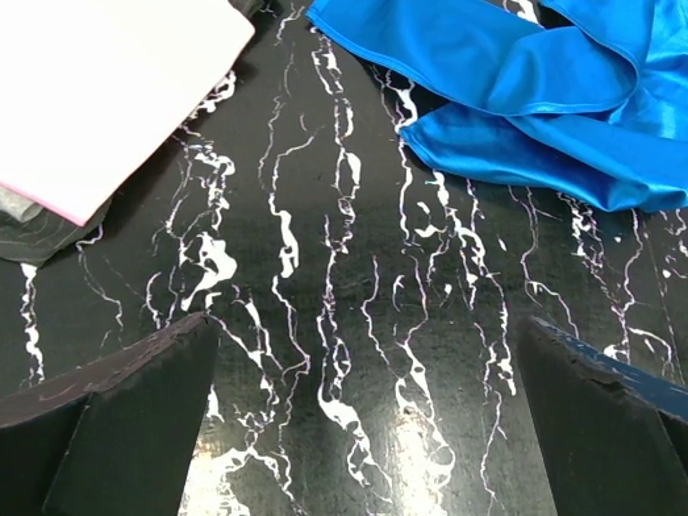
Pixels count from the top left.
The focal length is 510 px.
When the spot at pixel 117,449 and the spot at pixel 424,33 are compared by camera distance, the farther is the spot at pixel 424,33.
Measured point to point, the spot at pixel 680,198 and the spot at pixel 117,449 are 41.3 centimetres apart.
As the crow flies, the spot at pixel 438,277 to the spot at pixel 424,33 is 21.0 centimetres.
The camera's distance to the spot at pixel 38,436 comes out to 7.1 centimetres.
